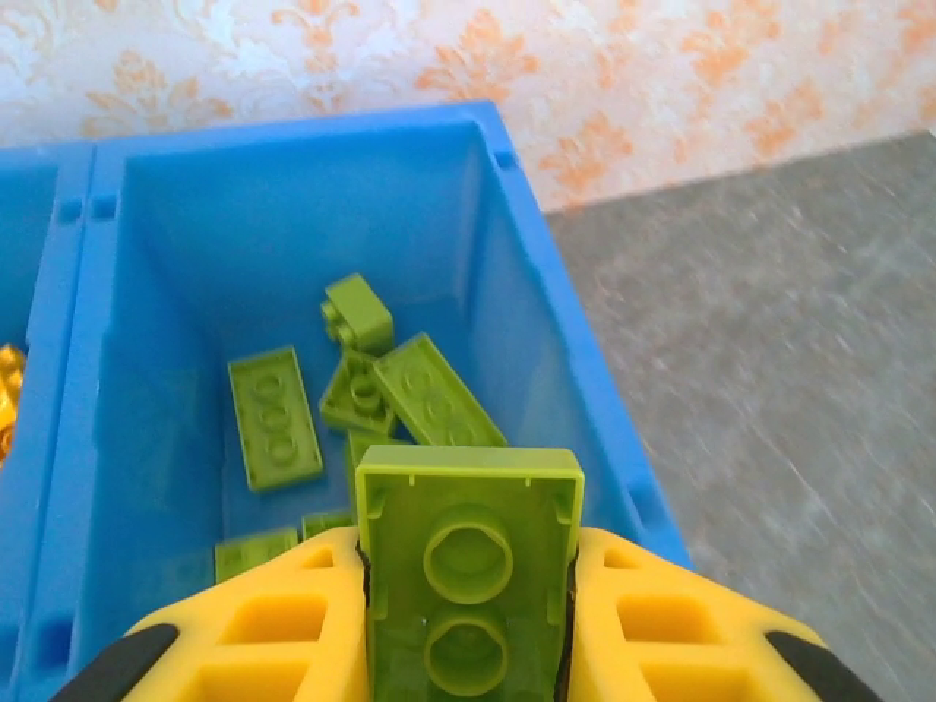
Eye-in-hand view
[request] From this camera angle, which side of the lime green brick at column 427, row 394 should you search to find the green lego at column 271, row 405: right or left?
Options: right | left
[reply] left
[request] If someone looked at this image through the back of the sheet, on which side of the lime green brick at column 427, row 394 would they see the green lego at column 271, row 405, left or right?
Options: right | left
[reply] right
